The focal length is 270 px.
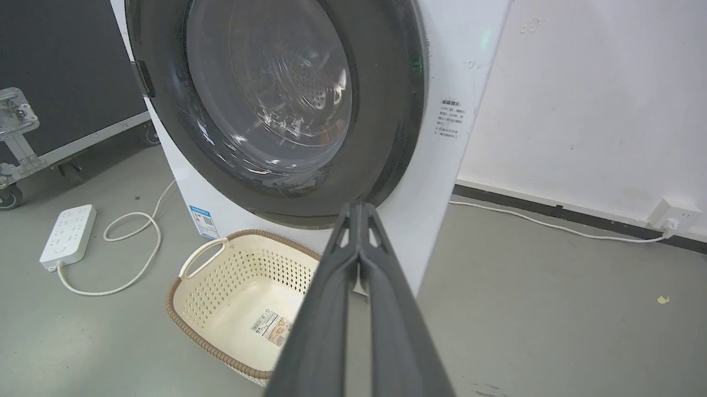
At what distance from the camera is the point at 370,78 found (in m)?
0.32

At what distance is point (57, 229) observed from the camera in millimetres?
772

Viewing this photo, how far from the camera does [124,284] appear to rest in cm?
66.4

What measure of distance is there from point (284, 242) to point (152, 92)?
37.5cm

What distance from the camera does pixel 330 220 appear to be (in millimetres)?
452

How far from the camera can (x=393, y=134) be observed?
0.33 meters

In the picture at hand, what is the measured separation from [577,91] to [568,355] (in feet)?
2.14

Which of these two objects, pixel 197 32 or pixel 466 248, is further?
pixel 466 248

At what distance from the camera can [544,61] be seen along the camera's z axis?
689 mm

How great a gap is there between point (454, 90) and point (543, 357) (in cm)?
60.1

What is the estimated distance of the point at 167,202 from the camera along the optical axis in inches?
36.53

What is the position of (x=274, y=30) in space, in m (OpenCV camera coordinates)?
(-0.114, -0.245, 0.394)

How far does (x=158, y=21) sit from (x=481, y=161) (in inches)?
35.26

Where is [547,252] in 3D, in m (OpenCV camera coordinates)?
(0.579, 0.168, 0.787)

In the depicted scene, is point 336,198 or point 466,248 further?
point 466,248

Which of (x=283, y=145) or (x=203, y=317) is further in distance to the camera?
(x=203, y=317)

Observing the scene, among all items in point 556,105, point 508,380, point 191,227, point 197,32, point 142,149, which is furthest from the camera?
point 142,149

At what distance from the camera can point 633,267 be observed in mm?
742

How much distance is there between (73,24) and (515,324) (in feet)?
5.07

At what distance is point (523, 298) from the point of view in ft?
2.20

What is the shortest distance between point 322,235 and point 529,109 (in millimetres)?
689

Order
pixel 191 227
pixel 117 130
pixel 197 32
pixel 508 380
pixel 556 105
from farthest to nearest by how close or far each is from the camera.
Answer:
1. pixel 117 130
2. pixel 191 227
3. pixel 556 105
4. pixel 508 380
5. pixel 197 32

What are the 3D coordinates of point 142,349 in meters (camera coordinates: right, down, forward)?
(-0.437, 0.322, 0.546)
